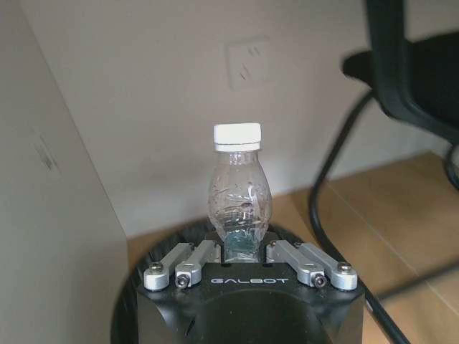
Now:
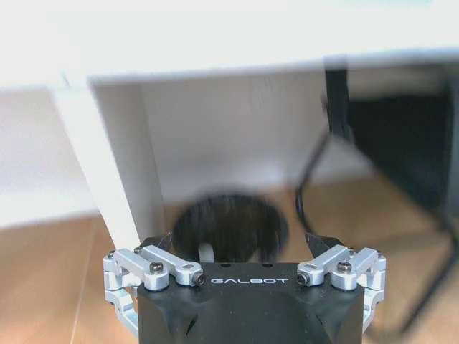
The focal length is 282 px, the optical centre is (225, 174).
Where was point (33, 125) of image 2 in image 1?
out of view
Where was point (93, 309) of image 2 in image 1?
out of view
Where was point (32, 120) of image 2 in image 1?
out of view
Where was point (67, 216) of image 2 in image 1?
out of view
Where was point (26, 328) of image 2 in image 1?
out of view
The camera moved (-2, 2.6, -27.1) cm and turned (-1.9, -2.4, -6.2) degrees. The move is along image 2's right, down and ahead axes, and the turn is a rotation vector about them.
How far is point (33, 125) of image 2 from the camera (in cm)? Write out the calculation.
Match in image 1: out of view, so can't triangulate
Estimated depth ≈ 76.8 cm
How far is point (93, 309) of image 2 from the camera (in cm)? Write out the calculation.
Match in image 1: out of view, so can't triangulate
Estimated depth ≈ 72.9 cm
